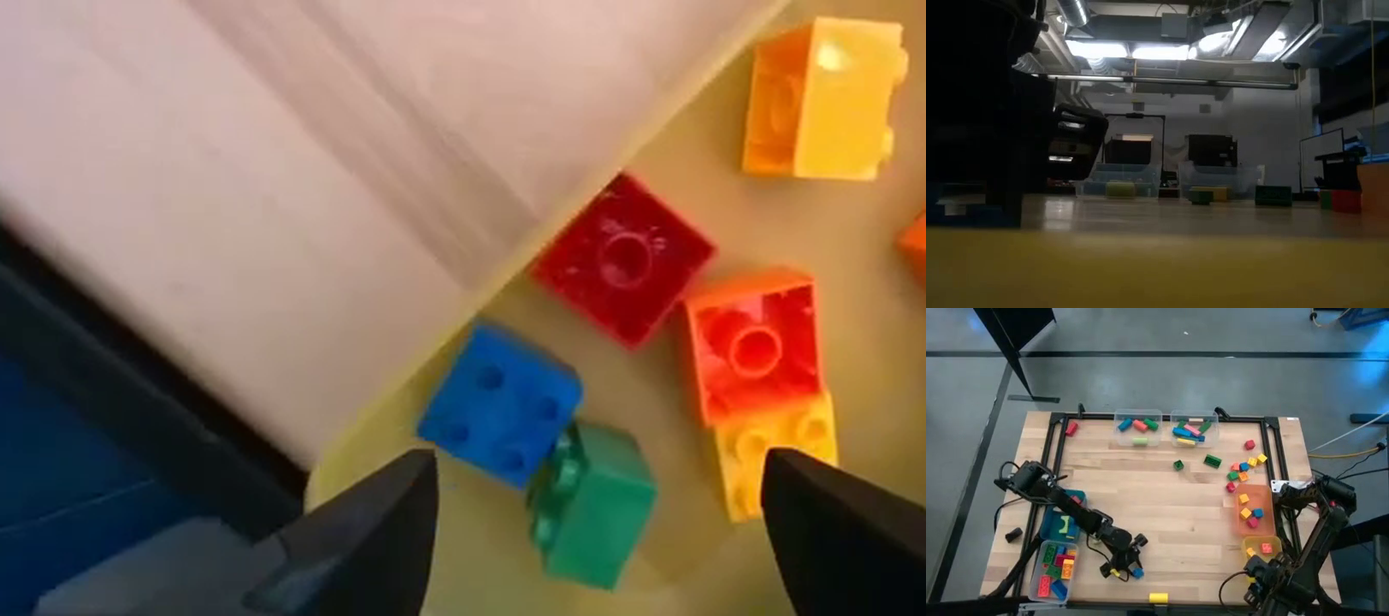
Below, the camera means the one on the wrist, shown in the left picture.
Please say if the yellow plastic tray @ (922, 442) is on the left or right of the tool.

Right

how far ahead along the gripper direction is the yellow plastic tray @ (922, 442)
Roughly is fine.

8 centimeters

